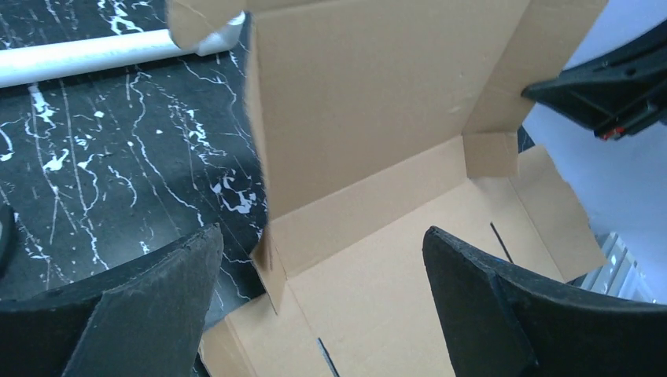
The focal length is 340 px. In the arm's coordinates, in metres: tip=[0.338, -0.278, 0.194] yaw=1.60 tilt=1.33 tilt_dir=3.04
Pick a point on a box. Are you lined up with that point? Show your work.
Box: at (388, 106)
Where the gripper would land if lowered vertically: (232, 288)
Gap right in the image: about 0.081 m
Gap up in the image: about 0.131 m
Image right, in the arm's axes = (cos(yaw), sin(yaw)) = (cos(1.60), sin(1.60)) = (-0.029, 1.000)
Image up, in the arm's axes = (-sin(yaw), cos(yaw)) = (-1.000, -0.029)
Move = gap right * image right + gap up * image up = 0.081 * (-0.029, 1.000) + 0.131 * (-1.000, -0.029) = (-0.133, 0.077) m
Goal = tip + move = (0.338, -0.278) + (-0.133, 0.077) = (0.205, -0.201) m
Distance to move = sqrt((-0.133)^2 + 0.077^2) = 0.154 m
Lined up (within 0.02 m)? 0.154 >= 0.02, so no
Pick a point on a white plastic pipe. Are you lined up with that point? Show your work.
White plastic pipe: at (31, 64)
Where the gripper would land if lowered vertically: (232, 288)
Gap right in the image: about -0.180 m
Gap up in the image: about 0.154 m
Image right, in the arm's axes = (cos(yaw), sin(yaw)) = (cos(1.60), sin(1.60)) = (-0.029, 1.000)
Image up, in the arm's axes = (-sin(yaw), cos(yaw)) = (-1.000, -0.029)
Move = gap right * image right + gap up * image up = -0.180 * (-0.029, 1.000) + 0.154 * (-1.000, -0.029) = (-0.149, -0.184) m
Goal = tip + move = (0.338, -0.278) + (-0.149, -0.184) = (0.189, -0.462) m
Distance to move = sqrt((-0.149)^2 + (-0.184)^2) = 0.237 m
Lined up (within 0.02 m)? 0.237 >= 0.02, so no
